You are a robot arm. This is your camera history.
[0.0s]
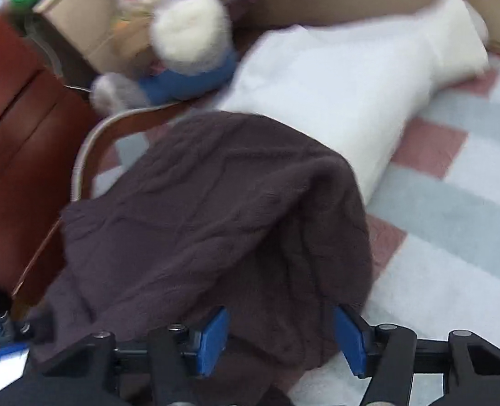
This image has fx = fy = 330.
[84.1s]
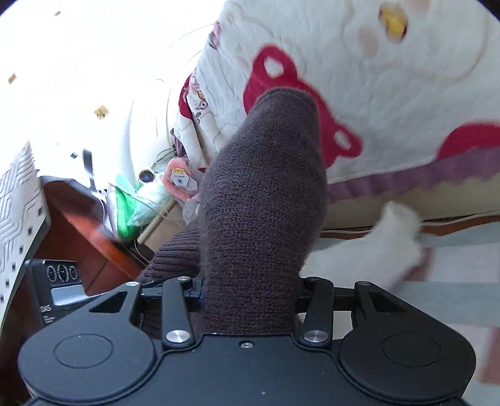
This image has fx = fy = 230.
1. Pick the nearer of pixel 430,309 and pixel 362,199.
pixel 430,309
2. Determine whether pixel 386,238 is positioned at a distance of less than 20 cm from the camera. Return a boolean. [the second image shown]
False
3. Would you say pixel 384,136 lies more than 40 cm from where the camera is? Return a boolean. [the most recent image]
False
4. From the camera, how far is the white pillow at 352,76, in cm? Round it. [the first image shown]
27
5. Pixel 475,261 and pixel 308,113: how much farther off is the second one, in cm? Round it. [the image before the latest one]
7
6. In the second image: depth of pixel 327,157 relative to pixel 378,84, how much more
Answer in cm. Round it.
16
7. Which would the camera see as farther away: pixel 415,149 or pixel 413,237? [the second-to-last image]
pixel 415,149
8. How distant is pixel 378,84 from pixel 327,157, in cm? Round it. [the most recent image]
17
